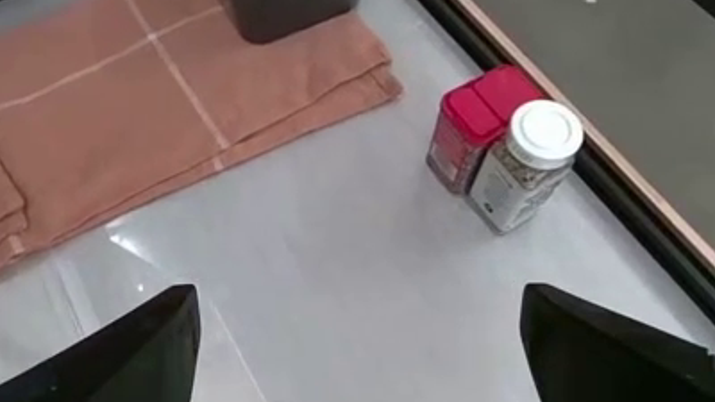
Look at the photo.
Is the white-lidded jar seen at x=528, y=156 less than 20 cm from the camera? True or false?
False.
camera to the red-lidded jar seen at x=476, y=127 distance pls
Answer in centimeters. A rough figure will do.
40
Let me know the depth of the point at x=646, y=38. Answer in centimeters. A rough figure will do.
177
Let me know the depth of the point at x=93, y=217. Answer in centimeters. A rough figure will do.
44
